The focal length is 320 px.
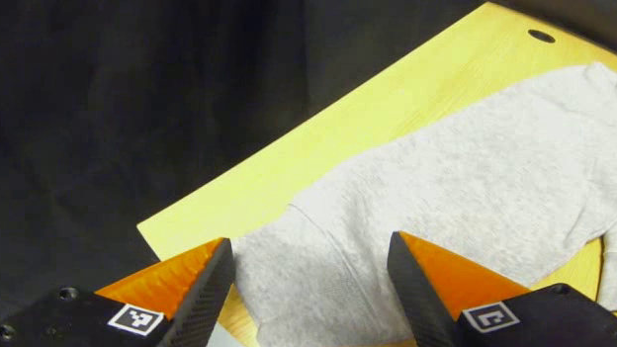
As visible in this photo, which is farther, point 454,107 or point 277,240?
point 454,107

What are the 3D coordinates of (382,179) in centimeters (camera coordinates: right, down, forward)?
(4.4, 0.5, 18.9)

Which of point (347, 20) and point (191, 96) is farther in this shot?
point (347, 20)

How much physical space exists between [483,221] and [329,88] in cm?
66.1

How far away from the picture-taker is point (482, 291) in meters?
0.095

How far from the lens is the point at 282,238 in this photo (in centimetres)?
15.8

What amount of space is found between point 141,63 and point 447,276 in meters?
0.398

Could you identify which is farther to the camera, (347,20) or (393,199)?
(347,20)

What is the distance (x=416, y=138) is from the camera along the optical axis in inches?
8.35

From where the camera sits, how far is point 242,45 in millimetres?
498

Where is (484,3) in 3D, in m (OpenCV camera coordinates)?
(0.360, -0.361, 0.470)

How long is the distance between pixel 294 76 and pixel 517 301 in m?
0.711

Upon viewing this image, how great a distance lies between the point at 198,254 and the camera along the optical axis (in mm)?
129

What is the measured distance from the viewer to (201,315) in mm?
100

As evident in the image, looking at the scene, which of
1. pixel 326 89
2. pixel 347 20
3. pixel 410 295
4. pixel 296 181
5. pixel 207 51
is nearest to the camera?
pixel 410 295

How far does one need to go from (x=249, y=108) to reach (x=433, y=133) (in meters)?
0.457

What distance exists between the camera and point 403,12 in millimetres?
546

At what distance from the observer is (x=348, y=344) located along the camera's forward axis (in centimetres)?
12.0

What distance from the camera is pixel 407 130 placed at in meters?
0.225

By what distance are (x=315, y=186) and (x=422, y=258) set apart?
0.078m

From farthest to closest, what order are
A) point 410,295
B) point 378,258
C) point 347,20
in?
point 347,20 → point 378,258 → point 410,295

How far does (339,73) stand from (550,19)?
0.513 m

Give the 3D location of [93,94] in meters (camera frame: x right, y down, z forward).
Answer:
(-0.258, -0.091, 0.304)
